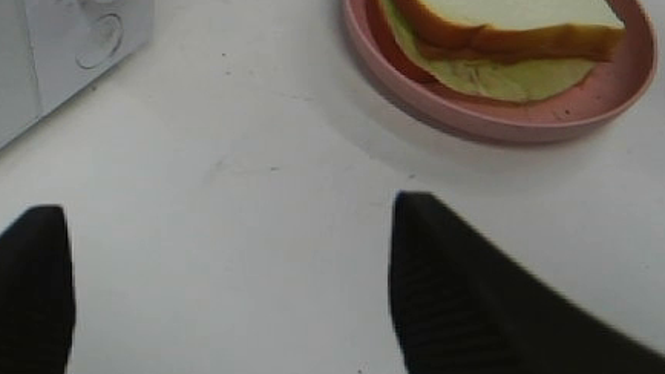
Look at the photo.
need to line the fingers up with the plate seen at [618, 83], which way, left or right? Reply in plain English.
Measured against the claw, the plate lies right.

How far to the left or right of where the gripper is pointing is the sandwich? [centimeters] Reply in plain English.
The left/right gap between the gripper fingers and the sandwich measures 15.6 centimeters right.

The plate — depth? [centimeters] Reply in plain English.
The estimated depth of the plate from the camera is 45.7 centimeters.

